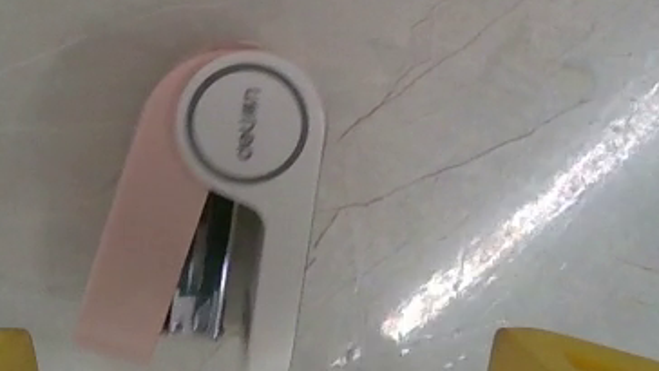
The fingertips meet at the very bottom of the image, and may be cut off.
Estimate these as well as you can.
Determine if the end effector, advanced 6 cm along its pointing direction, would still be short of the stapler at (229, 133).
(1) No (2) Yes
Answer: 1
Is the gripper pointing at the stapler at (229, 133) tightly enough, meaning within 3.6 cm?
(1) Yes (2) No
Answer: 1
